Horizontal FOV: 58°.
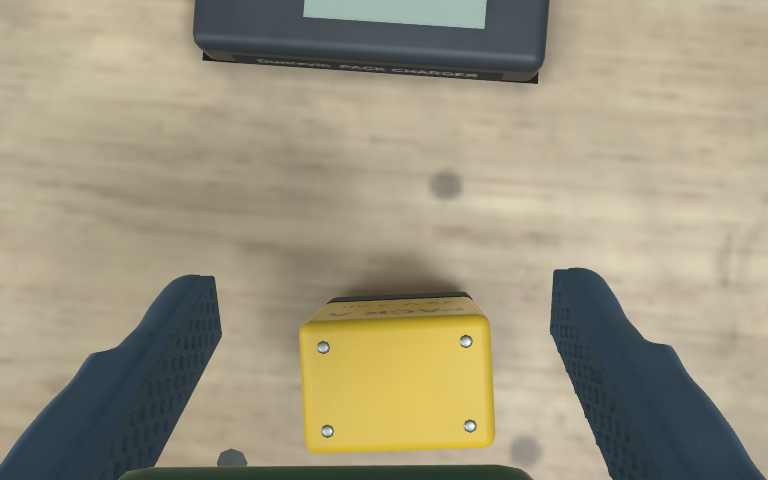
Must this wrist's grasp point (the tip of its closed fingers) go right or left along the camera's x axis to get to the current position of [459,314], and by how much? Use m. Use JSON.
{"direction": "right", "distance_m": 0.024}

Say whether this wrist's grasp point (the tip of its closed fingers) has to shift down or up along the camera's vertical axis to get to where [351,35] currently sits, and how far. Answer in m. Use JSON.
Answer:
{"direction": "up", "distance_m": 0.095}

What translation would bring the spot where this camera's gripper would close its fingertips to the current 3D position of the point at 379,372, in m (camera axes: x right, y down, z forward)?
(-0.001, 0.025, 0.043)

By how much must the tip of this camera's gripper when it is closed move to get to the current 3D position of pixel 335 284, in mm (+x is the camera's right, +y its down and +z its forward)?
(-21, 4, 129)

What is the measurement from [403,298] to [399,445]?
0.075 meters

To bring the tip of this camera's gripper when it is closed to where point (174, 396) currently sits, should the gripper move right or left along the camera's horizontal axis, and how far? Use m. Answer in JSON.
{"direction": "left", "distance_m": 0.041}

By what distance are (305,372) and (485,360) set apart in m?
0.056

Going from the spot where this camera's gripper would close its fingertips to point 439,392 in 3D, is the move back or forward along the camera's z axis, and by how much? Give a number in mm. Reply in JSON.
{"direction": "forward", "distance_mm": 43}

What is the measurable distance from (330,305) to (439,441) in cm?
7.2

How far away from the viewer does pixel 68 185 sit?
0.302 m

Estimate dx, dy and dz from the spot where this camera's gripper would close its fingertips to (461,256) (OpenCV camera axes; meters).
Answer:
(0.033, -0.008, 0.127)

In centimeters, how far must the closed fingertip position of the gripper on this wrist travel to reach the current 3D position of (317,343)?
5.1

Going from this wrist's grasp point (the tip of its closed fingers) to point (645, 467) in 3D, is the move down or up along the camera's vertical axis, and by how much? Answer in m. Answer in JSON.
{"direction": "down", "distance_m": 0.018}

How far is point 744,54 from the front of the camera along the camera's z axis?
288 mm

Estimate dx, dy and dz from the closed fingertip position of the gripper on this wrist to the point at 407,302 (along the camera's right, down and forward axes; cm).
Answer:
(0.9, 0.8, 8.9)

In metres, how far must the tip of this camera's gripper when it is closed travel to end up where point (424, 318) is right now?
0.047

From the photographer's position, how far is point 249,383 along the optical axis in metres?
0.299

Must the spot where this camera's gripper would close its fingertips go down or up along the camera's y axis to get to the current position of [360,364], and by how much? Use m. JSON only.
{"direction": "down", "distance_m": 0.023}

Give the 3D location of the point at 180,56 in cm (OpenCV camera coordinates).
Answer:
(-8.9, -8.0, 29.9)

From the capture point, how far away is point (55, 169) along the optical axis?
30.2 cm
